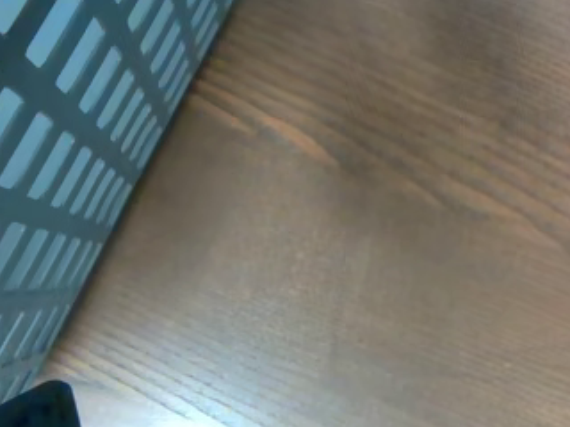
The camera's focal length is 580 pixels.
Estimate depth: the spot at pixel (513, 422). Measure in cm. A rough figure will do. Format: JSON

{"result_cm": 35}

Check whether the distance from the camera to the spot at pixel (369, 216) exceeds 50 cm. Format: JSON

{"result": false}

Can you tell if the spot at pixel (407, 351) is more than 15 cm away from the camera? Format: JSON

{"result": true}

Estimate the true distance between the spot at pixel (118, 152) and the spot at pixel (257, 374). Measure in cm. A rough figure will do. Format: JSON

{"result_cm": 16}

Let me know the depth of the spot at pixel (533, 333). Measure in cm. A rough figure will do. Format: JSON

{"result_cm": 36}

